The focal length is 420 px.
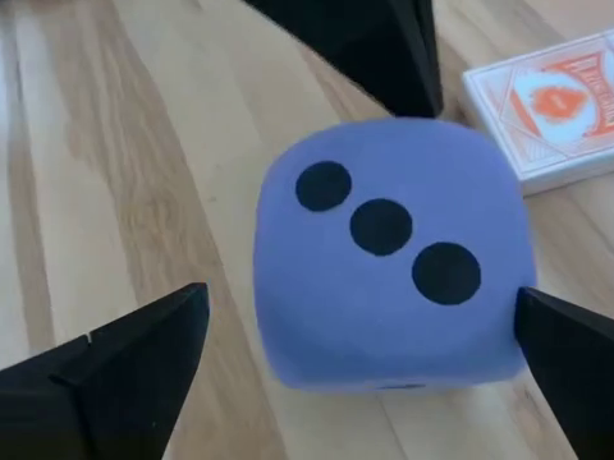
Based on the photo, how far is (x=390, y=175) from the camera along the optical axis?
0.114m

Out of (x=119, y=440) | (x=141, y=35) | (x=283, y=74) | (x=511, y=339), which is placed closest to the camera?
(x=119, y=440)

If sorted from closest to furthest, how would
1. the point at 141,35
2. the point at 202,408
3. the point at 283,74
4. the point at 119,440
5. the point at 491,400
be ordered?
the point at 119,440
the point at 491,400
the point at 202,408
the point at 283,74
the point at 141,35

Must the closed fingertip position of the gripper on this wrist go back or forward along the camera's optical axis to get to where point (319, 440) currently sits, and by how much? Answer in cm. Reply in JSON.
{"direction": "forward", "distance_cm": 5.3}

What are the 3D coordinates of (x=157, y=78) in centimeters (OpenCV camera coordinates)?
(-9.1, -9.2, 25.7)

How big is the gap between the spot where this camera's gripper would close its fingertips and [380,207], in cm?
2.5

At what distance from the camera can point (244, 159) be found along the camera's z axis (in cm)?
22.1

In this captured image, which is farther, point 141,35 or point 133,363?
point 141,35

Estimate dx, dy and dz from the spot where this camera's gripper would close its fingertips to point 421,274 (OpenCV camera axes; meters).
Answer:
(0.013, -0.008, -0.006)

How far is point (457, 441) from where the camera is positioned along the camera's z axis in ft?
0.496

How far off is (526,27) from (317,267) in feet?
0.649

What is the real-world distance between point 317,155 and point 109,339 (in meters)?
0.074

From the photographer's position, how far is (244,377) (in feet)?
0.579

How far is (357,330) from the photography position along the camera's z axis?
0.333 feet

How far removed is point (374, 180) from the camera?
0.375ft

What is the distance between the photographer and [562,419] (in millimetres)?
86

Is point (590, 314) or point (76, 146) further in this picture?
point (76, 146)

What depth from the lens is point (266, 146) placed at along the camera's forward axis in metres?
0.221

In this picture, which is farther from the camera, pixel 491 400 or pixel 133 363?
pixel 491 400

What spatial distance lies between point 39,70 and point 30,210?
0.355 feet

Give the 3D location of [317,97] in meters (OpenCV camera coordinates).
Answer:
(0.006, -0.072, 0.227)

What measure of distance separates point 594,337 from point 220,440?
144 mm

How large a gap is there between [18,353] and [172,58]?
0.604 ft

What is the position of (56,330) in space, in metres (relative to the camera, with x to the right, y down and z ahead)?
(-0.119, 0.048, 0.203)

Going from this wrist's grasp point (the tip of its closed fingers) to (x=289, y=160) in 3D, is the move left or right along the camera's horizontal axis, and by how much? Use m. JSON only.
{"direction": "left", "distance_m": 0.020}

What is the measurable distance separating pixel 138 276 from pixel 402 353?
0.149 meters

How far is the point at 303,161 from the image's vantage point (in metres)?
0.123
